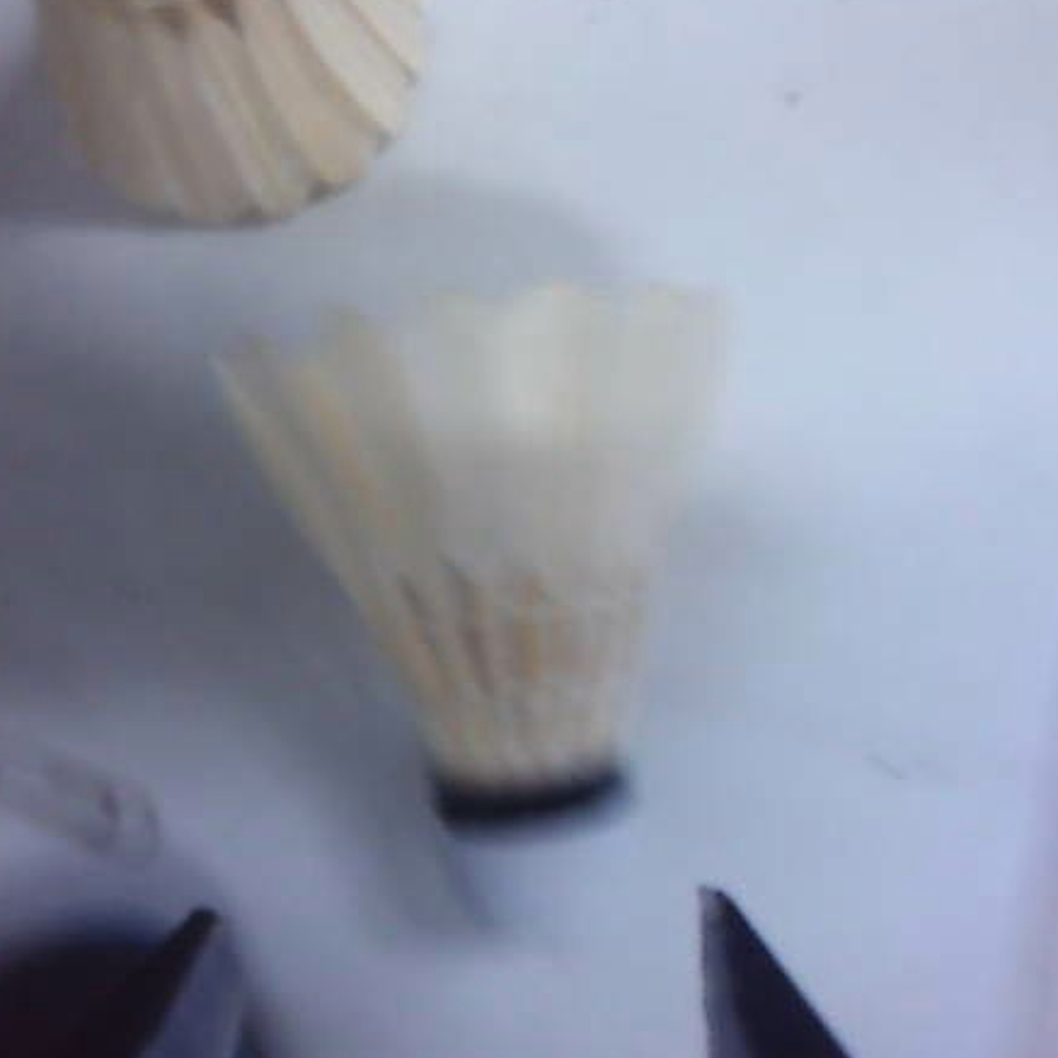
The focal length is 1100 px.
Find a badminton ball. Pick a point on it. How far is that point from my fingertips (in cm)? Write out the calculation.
Where the fingertips would meet: at (464, 932), depth ≈ 9.5 cm
Badminton ball: at (238, 47), depth ≈ 15.1 cm
Ahead = object depth - fingertip depth = 15.1 - 9.5 = 5.6 cm
Right of the fingertips ≈ -3.6 cm
Down from the fingertips ≈ -9.9 cm
Distance = √(ahead² + right² + down²) = √(5.6² + (-3.6)² + (-9.9)²) = 11.9 cm
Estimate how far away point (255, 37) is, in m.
0.151
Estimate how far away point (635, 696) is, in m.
0.167
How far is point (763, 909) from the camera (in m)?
0.161
